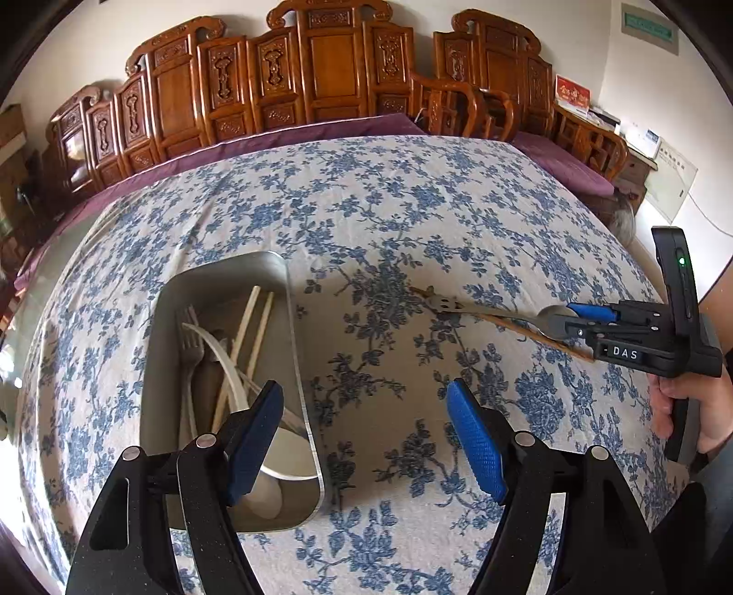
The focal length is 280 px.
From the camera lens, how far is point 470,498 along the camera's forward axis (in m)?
0.157

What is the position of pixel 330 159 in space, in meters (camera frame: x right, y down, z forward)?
(-0.064, -0.280, 0.460)

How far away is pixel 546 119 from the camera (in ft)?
3.318

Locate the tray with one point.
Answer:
(293,348)

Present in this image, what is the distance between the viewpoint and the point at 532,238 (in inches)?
12.90

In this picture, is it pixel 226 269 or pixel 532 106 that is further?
pixel 532 106

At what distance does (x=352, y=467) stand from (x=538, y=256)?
0.318 m

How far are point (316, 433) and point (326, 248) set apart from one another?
20.4 cm

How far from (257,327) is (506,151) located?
66.3 cm

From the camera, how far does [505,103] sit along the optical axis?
1.897 feet

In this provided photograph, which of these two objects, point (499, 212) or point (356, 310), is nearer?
point (356, 310)

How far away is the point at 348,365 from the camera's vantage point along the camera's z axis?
8.79 inches

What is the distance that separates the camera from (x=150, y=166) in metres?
0.899

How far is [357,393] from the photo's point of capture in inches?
8.23

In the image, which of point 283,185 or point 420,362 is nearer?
point 420,362

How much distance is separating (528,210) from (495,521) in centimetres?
41.7

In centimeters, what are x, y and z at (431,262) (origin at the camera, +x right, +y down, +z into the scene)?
(7.0, -5.3, 29.4)

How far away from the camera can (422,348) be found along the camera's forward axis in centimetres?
23.2
